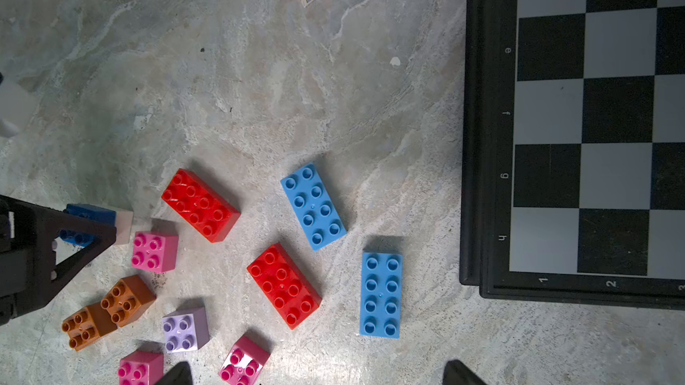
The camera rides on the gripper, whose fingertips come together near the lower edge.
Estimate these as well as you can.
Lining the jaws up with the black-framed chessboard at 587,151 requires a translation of 0.175 m to the right and 0.048 m up.
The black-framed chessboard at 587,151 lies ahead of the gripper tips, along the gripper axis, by 0.112 m.
